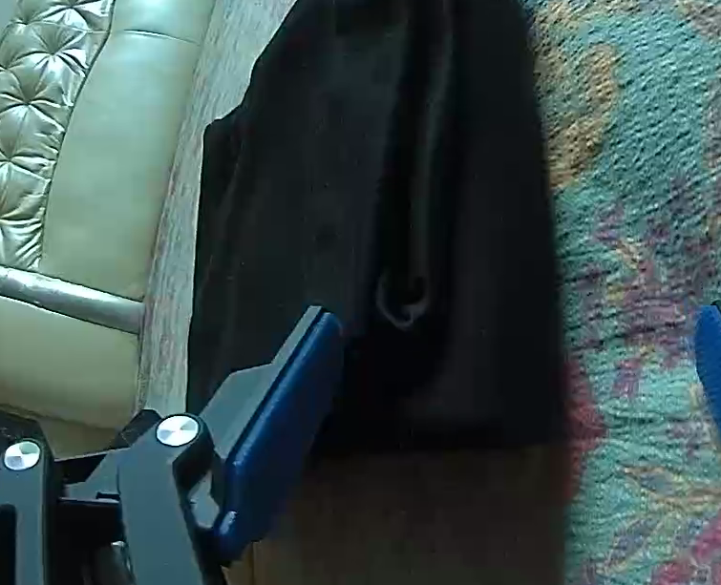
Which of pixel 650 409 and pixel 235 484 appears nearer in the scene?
pixel 235 484

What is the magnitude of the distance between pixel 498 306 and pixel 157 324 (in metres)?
1.035

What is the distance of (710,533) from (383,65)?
0.461 feet

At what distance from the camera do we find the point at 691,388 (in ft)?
0.346

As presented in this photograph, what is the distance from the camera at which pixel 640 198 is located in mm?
122

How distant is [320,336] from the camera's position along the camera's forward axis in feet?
0.371

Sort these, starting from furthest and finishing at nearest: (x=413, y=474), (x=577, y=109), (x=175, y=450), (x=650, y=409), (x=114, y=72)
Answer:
(x=114, y=72)
(x=413, y=474)
(x=577, y=109)
(x=650, y=409)
(x=175, y=450)

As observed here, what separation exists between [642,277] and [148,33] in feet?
4.735

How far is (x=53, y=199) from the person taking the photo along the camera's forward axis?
1.198m

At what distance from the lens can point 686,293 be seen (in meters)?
0.109

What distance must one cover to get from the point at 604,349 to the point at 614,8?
9.1 cm

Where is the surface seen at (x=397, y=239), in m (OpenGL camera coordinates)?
(0.009, 0.013, -0.140)

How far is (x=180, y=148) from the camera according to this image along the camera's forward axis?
121.3 centimetres

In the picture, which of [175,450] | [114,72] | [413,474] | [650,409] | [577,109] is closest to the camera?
[175,450]

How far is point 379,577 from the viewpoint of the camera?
21.8cm

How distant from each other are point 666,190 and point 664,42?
3.8cm

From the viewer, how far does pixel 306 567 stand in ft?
0.963

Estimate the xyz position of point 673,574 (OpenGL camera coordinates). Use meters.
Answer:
(0.059, -0.064, -0.102)

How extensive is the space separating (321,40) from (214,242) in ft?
0.610

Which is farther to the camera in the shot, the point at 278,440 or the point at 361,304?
the point at 361,304

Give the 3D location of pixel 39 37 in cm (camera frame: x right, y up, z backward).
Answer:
(-88.0, 57.2, -126.7)

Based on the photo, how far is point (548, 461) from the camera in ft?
0.463

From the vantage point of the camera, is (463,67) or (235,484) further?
(463,67)
